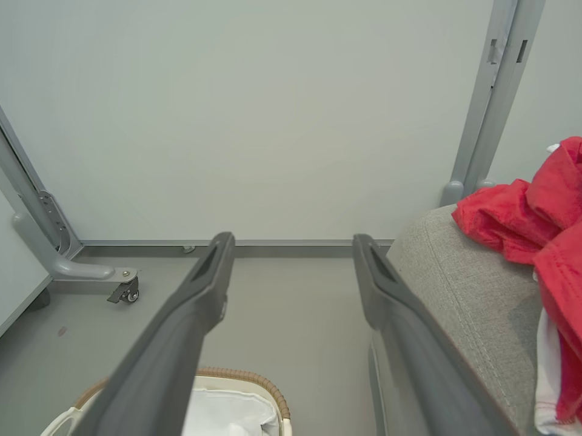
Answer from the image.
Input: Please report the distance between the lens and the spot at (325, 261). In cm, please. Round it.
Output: About 80 cm from the camera.
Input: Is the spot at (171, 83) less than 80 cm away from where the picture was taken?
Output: Yes
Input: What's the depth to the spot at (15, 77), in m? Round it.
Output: 0.56 m.
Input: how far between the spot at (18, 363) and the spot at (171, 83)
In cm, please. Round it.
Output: Roughly 68 cm.
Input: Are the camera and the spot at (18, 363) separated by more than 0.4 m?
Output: Yes
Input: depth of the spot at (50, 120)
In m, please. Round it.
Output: It's roughly 0.61 m from the lens.
